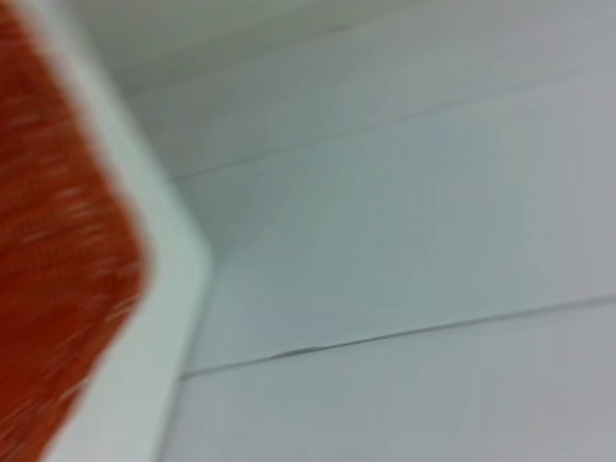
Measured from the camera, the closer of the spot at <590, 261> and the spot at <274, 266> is the spot at <590, 261>.
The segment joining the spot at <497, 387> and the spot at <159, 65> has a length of 73.7 cm.
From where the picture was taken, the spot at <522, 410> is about 44.8 cm away.
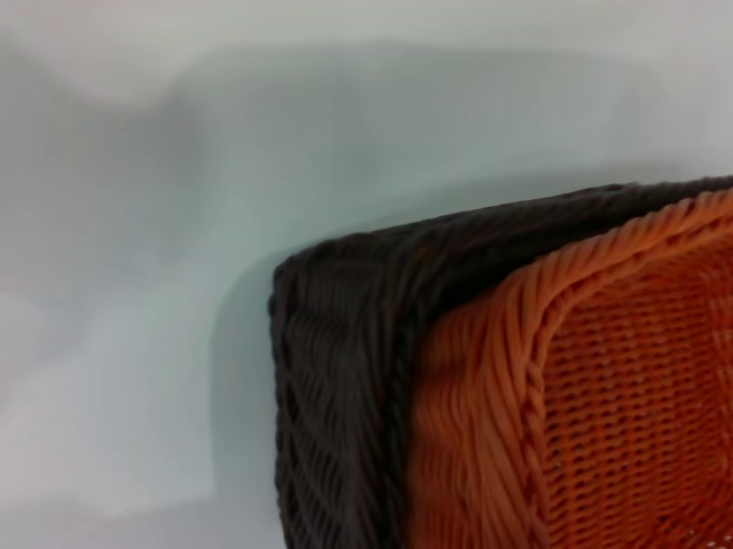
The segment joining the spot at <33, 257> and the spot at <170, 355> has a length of 5.9 cm.
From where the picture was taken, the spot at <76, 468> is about 24.4 cm away.
